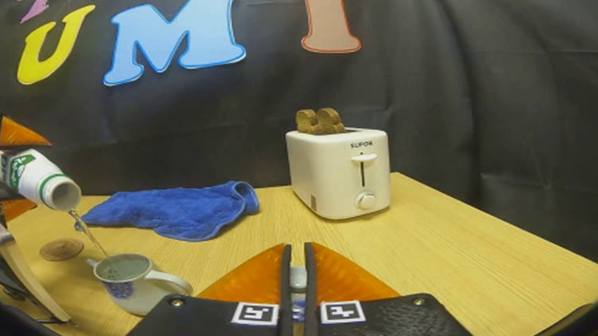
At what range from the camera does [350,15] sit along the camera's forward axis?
0.54 m

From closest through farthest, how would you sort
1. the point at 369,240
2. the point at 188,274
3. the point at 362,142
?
the point at 188,274 → the point at 369,240 → the point at 362,142

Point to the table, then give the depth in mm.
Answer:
(472, 258), 232 mm

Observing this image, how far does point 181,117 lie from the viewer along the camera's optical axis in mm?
546

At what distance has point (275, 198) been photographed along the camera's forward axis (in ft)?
1.77

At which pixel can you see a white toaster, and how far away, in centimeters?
(340,171), 36.2 centimeters

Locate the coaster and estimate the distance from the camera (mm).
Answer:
(61, 250), 269 mm

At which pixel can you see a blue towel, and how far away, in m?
(176, 207), 0.447 m

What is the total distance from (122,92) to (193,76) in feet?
0.63

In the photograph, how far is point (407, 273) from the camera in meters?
0.23

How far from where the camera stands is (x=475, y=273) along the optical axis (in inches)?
8.09

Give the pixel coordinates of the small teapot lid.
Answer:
(297, 278)

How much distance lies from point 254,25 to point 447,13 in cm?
47.8

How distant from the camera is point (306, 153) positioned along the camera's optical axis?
41.4 centimetres

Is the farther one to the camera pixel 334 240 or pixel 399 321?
pixel 334 240

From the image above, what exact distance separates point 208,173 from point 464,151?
0.62 metres

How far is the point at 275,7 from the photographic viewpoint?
511 millimetres

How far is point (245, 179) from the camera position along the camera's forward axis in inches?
24.14

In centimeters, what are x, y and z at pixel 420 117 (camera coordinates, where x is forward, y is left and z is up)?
(59.0, -30.1, 14.0)

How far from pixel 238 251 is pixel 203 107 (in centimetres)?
38.4

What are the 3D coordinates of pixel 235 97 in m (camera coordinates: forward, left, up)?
(0.551, 0.136, 0.178)

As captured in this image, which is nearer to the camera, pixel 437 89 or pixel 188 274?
pixel 188 274
